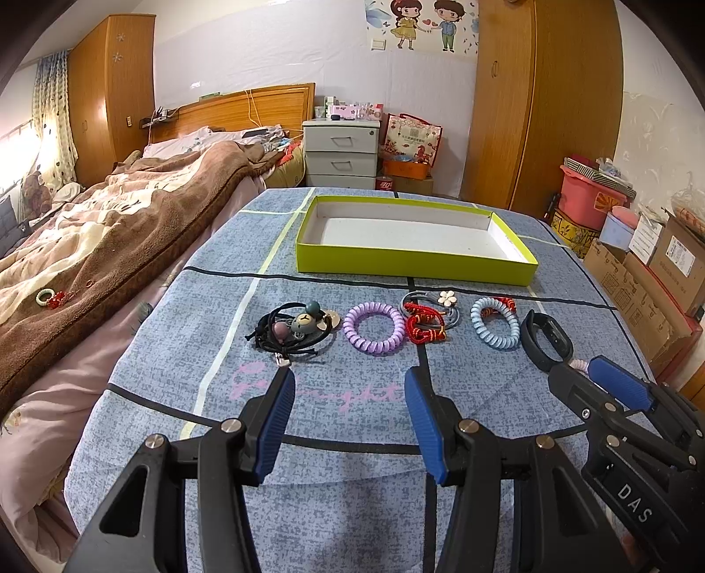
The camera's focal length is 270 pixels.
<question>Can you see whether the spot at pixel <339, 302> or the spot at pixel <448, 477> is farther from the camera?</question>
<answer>The spot at pixel <339, 302>.</answer>
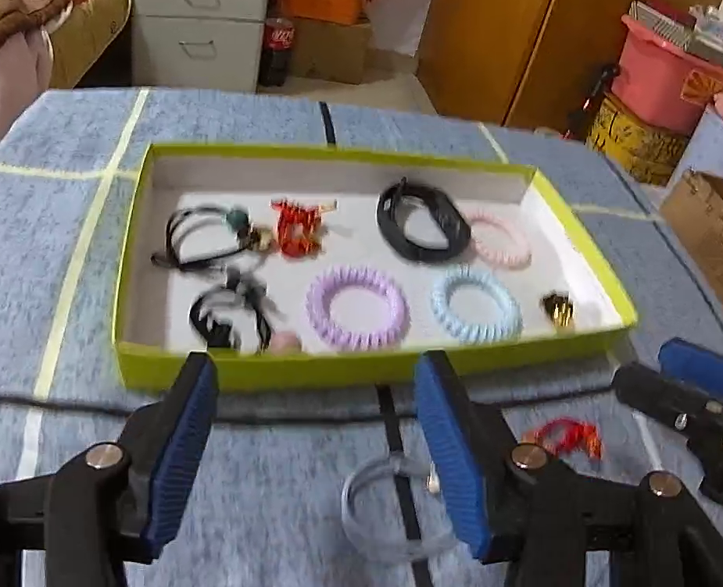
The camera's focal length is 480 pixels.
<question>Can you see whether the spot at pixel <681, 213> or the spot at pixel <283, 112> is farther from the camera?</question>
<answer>The spot at pixel <681, 213>.</answer>
